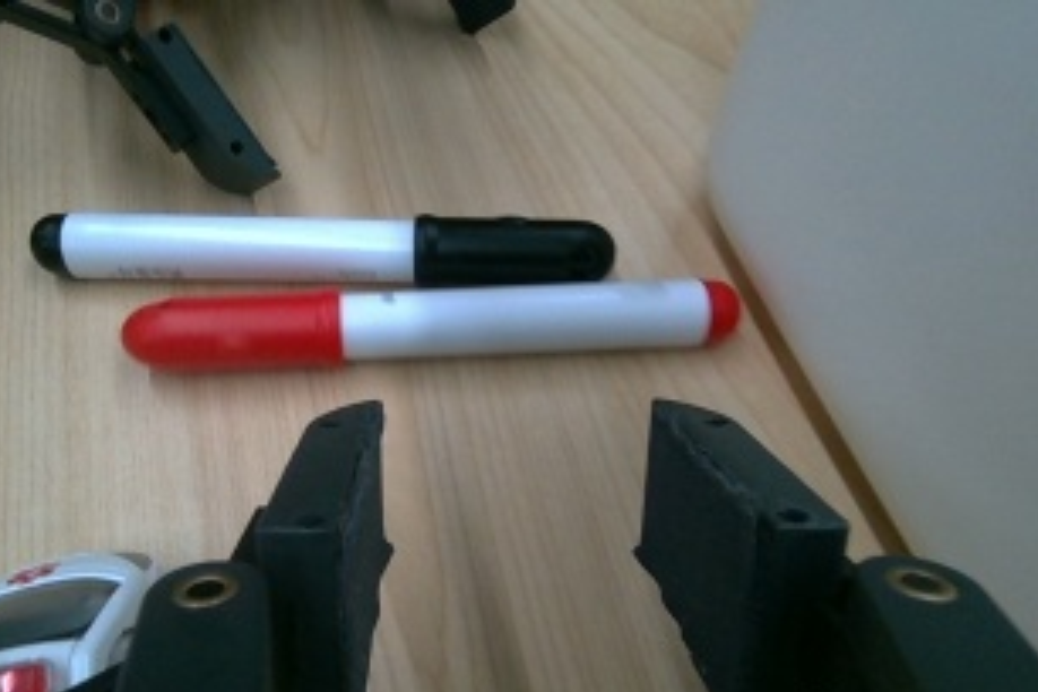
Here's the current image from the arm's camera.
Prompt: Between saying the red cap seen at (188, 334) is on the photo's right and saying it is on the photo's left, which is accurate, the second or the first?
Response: the second

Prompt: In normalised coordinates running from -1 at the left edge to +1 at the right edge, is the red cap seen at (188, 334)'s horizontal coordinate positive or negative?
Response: negative

